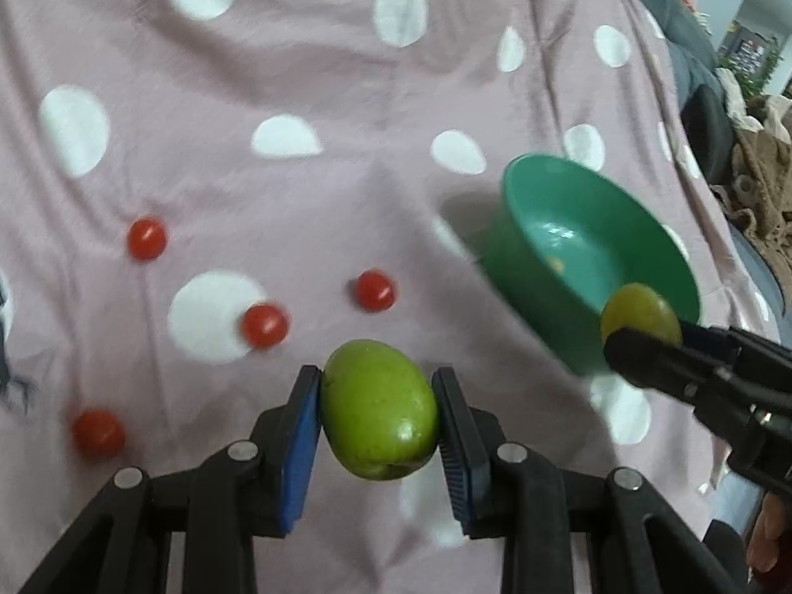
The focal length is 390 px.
How wide is the bright green fruit at (379, 408) from the gripper's point of view (centimetres)? Answer in JSON. Answer: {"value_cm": 3}
How far from the camera would you say the pink polka-dot blanket at (270, 60) is (centimetres)? Answer in JSON. Answer: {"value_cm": 30}
What distance is there between the bowl at (566, 239) and the pink polka-dot blanket at (270, 60) (centimetres)? Answer in JSON. Answer: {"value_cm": 33}
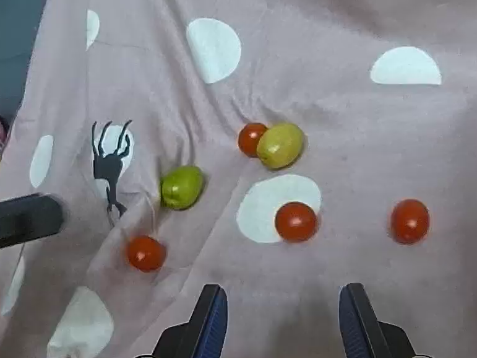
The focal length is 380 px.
How wide is the green fruit at (183, 186) from the gripper's point of view (centimetres)? Answer in JSON. Answer: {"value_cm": 4}
How far from the camera would you say the red tomato at (296, 222) is (centimetres)? Answer in JSON. Answer: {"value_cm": 26}
What distance is there between the red tomato at (296, 222) and the green fruit at (183, 186) (centimetres)? Answer in JSON. Answer: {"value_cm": 12}
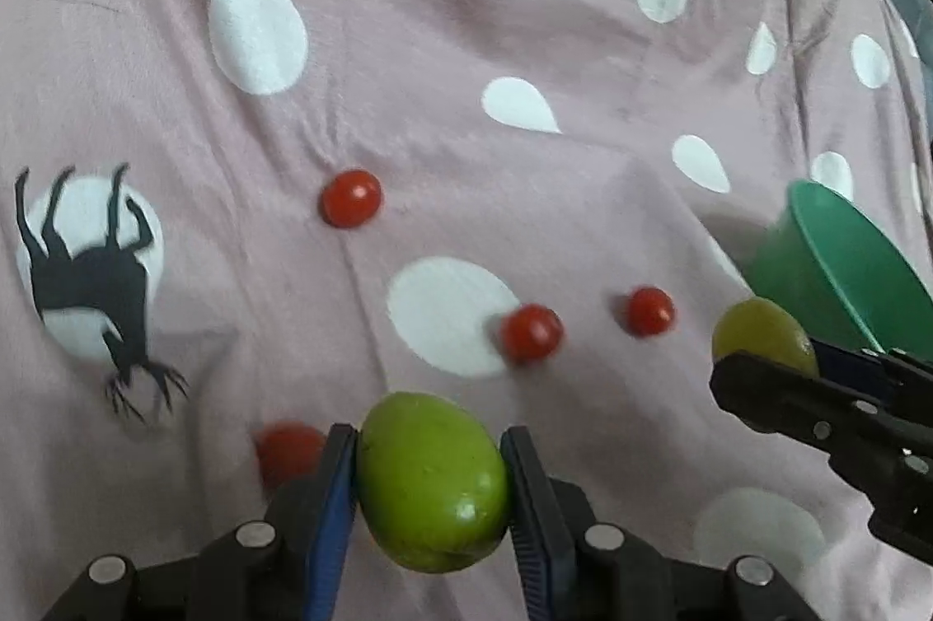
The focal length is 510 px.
How wide is the yellow-green fruit at (433, 479) from the gripper's point of view (centimetres)? Answer in JSON. Answer: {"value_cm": 3}
How far from the camera would you say the pink polka-dot blanket at (116, 30) is (centimetres)? Answer in JSON. Answer: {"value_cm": 18}
What distance is there between the red tomato at (350, 200) and the yellow-green fruit at (433, 479) (centimetres)? Answer in JSON. Answer: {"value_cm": 19}
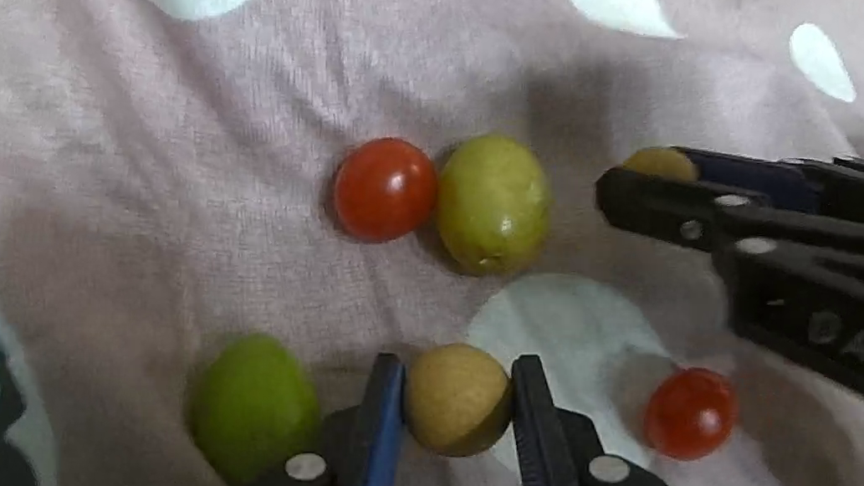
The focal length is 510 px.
How far from the camera would you say the green fruit at (493, 211) is (centimetres)? Answer in JSON. Answer: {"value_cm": 14}
What distance is there between the yellow-green fruit at (455, 384) and the green fruit at (493, 211) (centimetres)? Answer in JSON. Answer: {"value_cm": 5}
